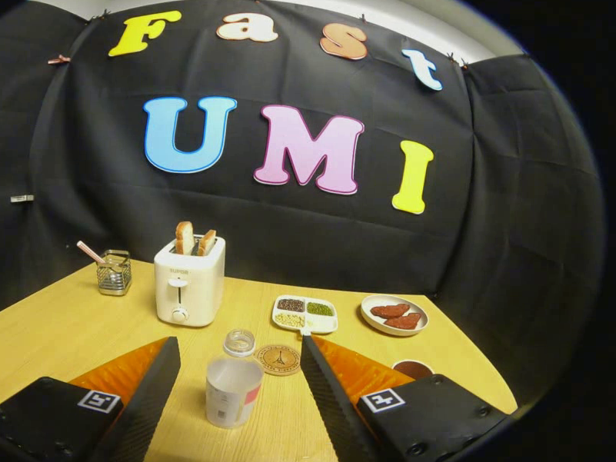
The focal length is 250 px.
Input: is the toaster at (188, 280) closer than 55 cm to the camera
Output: Yes.
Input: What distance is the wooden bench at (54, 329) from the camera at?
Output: Around 24.7 cm.
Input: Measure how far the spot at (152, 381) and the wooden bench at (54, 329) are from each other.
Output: Around 44.2 cm.
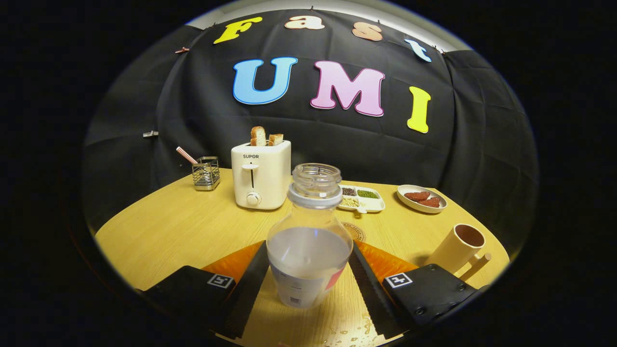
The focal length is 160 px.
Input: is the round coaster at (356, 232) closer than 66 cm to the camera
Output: Yes.
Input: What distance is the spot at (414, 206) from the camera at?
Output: Around 40.0 cm.
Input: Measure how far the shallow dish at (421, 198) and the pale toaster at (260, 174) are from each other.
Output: Around 51.7 cm.
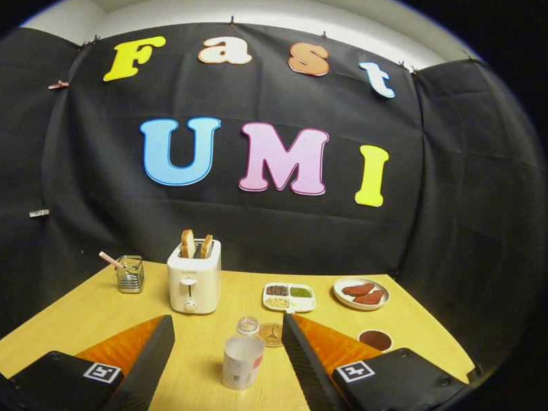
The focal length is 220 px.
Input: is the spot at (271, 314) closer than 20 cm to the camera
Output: No.
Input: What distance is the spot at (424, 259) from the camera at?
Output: Around 99.0 cm.
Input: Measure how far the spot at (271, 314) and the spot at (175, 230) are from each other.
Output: Around 51.6 cm.
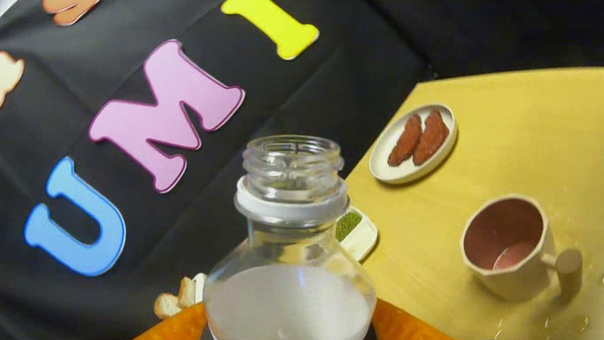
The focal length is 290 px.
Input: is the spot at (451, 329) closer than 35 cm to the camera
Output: Yes.
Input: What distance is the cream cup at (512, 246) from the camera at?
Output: Around 23.3 cm.
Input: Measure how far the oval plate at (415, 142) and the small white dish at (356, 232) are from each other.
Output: Around 23.7 cm.
